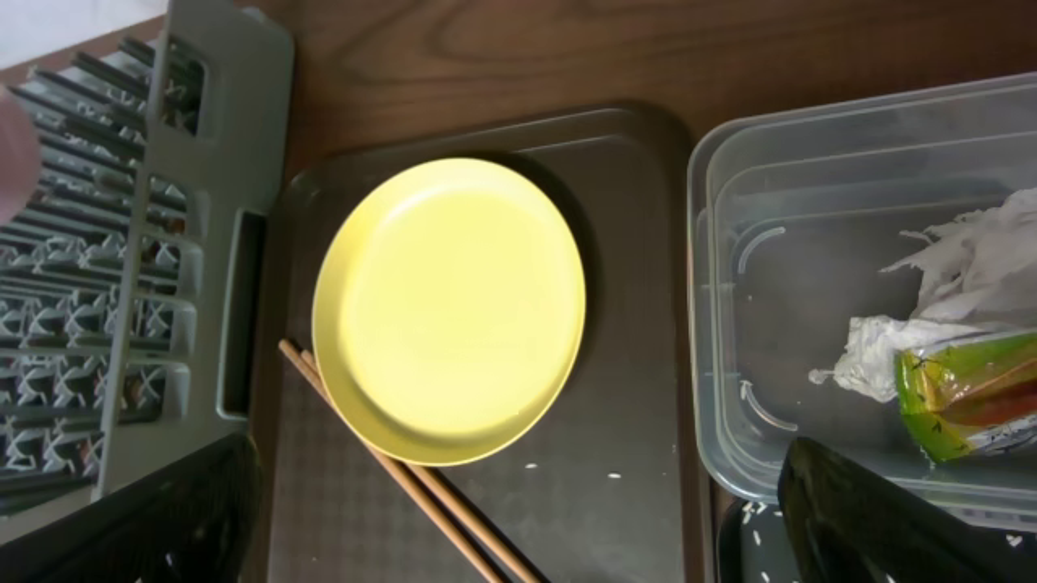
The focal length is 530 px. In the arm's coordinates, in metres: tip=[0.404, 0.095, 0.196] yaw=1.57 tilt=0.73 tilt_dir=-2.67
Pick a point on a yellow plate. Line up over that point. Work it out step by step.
Yellow plate: pixel (451, 297)
Spot straight below the gripper: (659, 427)
Offset right in the image ≈ -0.125 m
Offset up in the image ≈ 0.078 m
Image right, in the arm's axes = (cos(yaw), sin(yaw)) = (cos(1.57), sin(1.57)) = (0.001, 1.000)
Image up, in the arm's axes = (-sin(yaw), cos(yaw)) = (-1.000, 0.001)
Move = offset right * image right + offset up * image up = -0.125 * (0.001, 1.000) + 0.078 * (-1.000, 0.001) = (-0.078, -0.125) m
Target = tip + move = (0.404, 0.095) + (-0.078, -0.125) = (0.326, -0.030) m
Distance to move = sqrt((-0.078)^2 + (-0.125)^2) = 0.147 m
Lined up before moving (within 0.02 m)? 0.147 >= 0.02, so no
